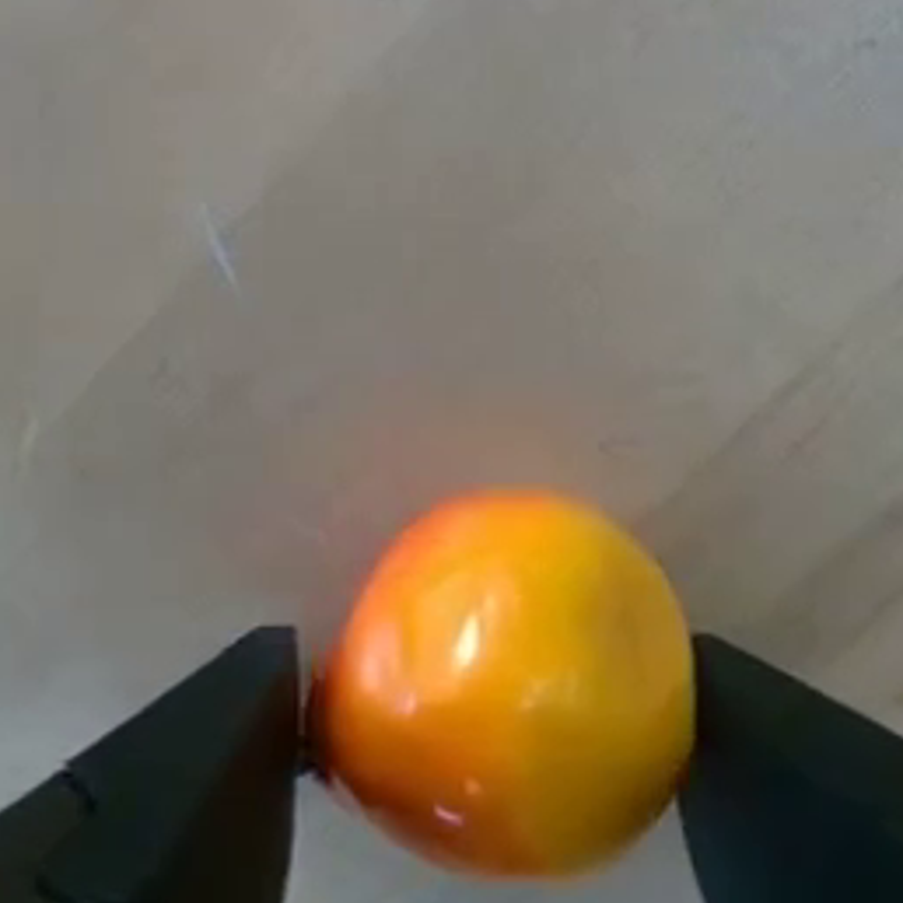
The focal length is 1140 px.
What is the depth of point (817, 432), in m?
0.104
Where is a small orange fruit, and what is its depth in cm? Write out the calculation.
Location: (505, 680)
Endpoints: (431, 855), (606, 520)
Size in pixels = sqrt((606 - 431)^2 + (855 - 520)^2) = 378 px
True size ≈ 3.0 cm
Distance from the camera = focal length * true size / size in pixels = 1140 * 3.0 / 378 = 9.0 cm
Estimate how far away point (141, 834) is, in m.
0.067
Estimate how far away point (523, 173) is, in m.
0.100
